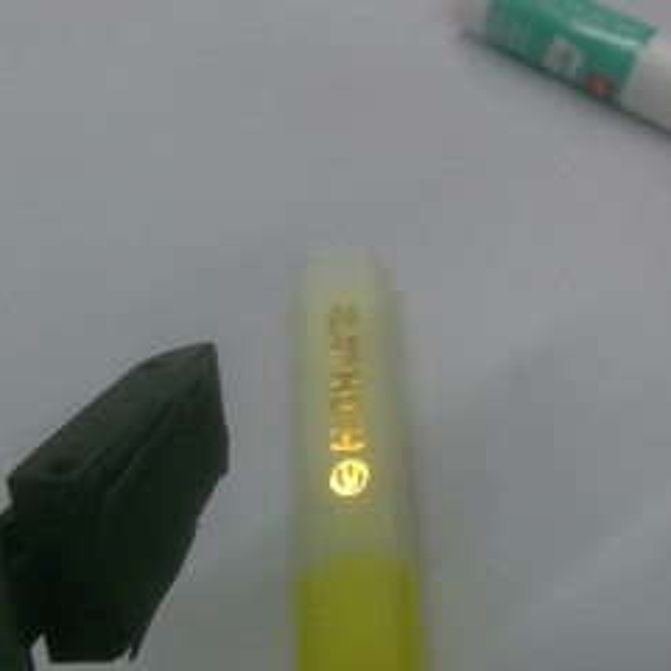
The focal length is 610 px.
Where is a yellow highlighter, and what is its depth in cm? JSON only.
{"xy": [356, 580], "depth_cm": 11.6}
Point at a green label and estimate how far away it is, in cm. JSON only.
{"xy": [571, 34], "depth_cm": 20.1}
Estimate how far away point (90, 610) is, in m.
0.065
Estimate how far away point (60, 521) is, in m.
0.062
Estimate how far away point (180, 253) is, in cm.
17.4
